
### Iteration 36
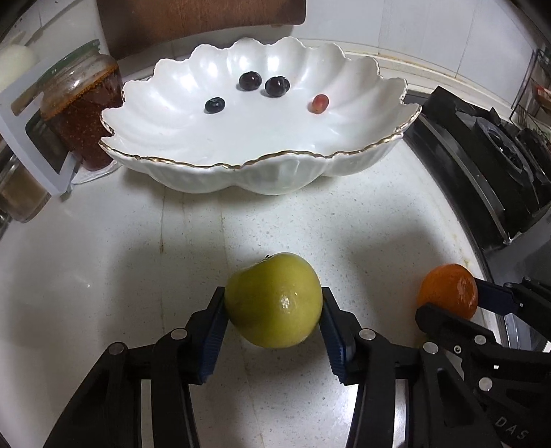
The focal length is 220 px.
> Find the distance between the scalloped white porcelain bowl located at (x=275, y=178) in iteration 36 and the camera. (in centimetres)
~10.9cm.
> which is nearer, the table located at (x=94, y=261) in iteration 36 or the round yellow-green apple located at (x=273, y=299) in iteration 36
The round yellow-green apple.

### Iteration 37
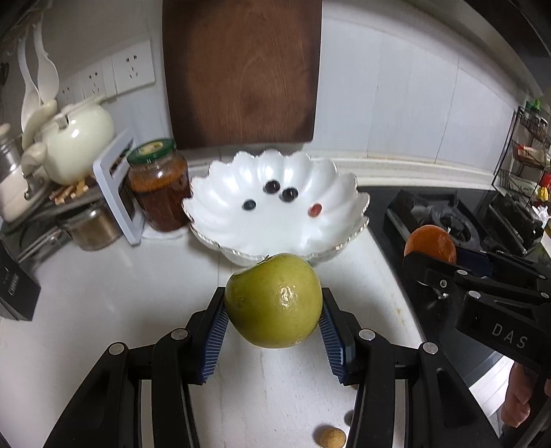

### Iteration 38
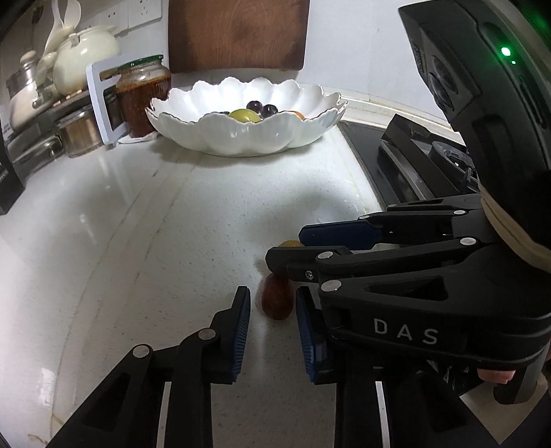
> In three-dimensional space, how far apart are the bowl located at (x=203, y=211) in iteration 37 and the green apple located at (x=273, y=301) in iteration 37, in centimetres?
~28.4cm.
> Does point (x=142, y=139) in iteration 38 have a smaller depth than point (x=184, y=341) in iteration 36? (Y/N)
N.
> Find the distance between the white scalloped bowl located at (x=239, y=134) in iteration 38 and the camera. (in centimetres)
~20.2cm.
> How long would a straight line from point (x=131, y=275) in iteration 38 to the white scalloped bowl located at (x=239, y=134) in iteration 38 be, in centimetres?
~15.9cm.
